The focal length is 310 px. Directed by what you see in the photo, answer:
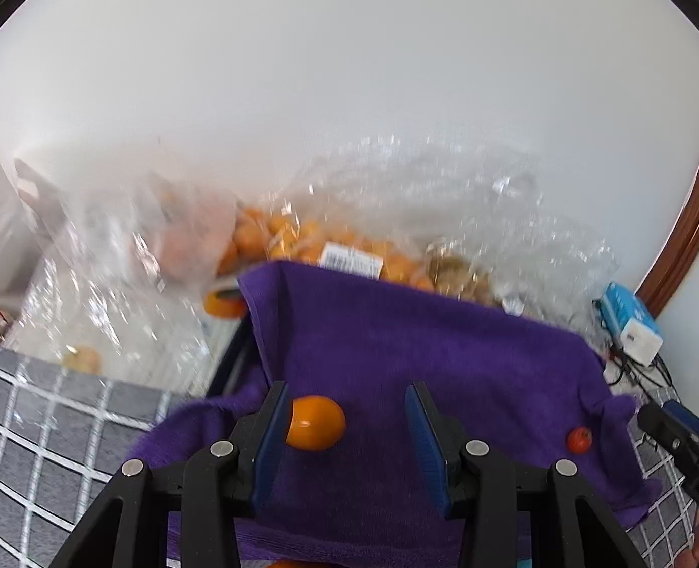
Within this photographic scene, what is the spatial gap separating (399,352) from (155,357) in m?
0.181

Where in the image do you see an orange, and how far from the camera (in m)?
[314,422], 0.149 m

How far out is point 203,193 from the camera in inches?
11.34

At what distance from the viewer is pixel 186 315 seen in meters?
0.191

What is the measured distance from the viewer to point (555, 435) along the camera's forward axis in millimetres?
194

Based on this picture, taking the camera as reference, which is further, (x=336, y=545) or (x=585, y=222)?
(x=585, y=222)

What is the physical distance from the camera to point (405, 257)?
312mm

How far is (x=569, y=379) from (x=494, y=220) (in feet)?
0.647

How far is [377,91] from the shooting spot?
0.286 m

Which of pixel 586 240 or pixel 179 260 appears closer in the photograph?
pixel 179 260

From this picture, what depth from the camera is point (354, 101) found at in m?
0.292

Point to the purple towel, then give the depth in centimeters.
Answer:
(404,343), 25.0 centimeters

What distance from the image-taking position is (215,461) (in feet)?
0.216

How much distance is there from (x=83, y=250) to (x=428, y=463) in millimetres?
267

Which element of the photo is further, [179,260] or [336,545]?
[179,260]

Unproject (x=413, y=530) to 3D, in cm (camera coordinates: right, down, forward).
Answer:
(3.6, 13.3, 12.8)

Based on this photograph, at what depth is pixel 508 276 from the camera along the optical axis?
1.003 feet

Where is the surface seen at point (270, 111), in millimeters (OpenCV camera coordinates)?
(-84, -188, 293)

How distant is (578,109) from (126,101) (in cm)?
56.3
